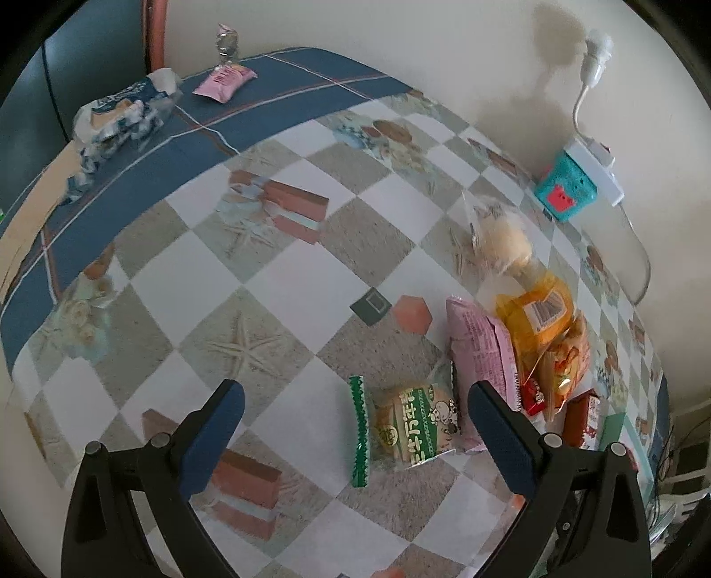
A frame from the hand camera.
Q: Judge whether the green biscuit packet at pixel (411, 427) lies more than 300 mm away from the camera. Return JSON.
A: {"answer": false}
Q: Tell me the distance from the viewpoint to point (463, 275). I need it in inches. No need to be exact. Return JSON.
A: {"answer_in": 9}
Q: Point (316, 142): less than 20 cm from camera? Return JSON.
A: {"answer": false}
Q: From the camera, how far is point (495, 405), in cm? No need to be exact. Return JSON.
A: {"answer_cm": 9}
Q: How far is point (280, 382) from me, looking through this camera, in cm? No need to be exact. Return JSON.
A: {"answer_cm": 16}
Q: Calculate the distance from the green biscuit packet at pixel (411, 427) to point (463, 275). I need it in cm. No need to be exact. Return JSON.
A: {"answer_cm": 14}
